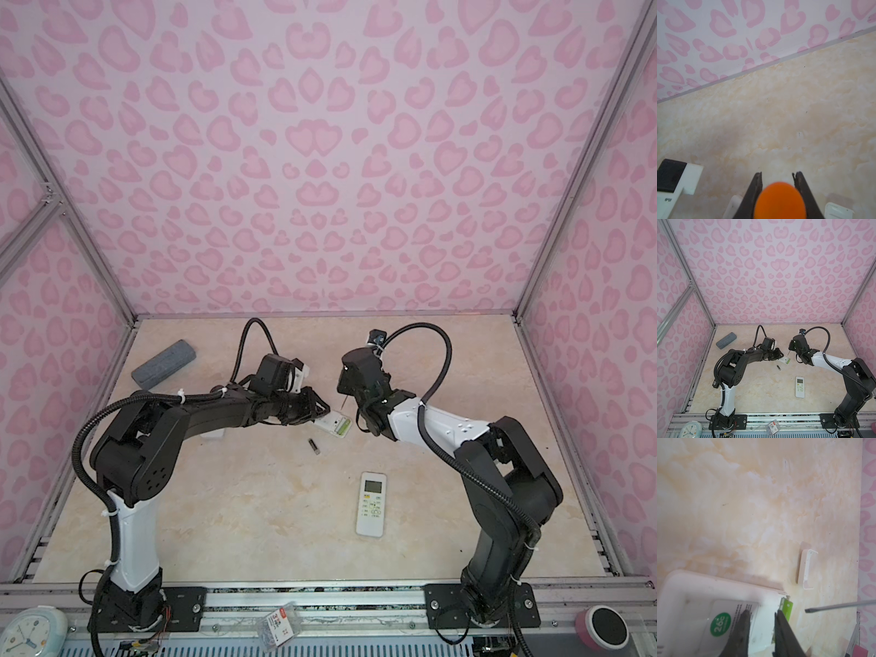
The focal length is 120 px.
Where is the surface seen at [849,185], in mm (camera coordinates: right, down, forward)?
(124, 106, 173)

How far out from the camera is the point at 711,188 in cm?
26.0

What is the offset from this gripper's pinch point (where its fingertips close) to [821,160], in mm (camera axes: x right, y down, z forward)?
(88, 31, 109)

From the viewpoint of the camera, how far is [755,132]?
28.2cm

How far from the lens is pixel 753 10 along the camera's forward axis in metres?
0.297

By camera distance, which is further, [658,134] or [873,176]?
[658,134]

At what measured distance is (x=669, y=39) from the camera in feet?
1.181

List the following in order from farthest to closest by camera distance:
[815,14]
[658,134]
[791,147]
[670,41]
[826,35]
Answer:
1. [658,134]
2. [670,41]
3. [826,35]
4. [815,14]
5. [791,147]

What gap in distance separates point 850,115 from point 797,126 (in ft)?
0.327

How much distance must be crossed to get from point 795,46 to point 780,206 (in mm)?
384

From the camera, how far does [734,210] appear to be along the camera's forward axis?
222mm

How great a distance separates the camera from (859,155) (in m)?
0.183

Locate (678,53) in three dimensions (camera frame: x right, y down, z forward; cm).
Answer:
(-26.0, -15.7, 39.2)

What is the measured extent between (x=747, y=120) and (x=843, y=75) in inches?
9.58

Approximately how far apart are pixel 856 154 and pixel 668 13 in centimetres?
48.5

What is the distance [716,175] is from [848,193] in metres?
0.248

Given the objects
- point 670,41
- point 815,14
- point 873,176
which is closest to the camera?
point 873,176

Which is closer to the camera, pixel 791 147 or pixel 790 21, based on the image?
pixel 791 147

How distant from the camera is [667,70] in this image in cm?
44.2

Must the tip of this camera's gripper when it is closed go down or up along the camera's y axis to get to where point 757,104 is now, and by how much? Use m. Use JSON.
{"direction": "up", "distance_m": 0.064}

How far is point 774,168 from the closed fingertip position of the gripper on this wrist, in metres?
0.145

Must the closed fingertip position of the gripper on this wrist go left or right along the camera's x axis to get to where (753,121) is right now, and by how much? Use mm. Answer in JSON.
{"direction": "left", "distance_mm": 38}

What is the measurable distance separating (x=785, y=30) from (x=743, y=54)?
14.4 cm

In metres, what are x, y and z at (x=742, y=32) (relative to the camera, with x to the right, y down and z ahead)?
(-0.061, -0.195, 0.337)

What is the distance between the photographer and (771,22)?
0.316 metres

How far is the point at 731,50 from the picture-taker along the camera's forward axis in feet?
1.246

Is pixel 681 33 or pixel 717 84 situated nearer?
pixel 681 33
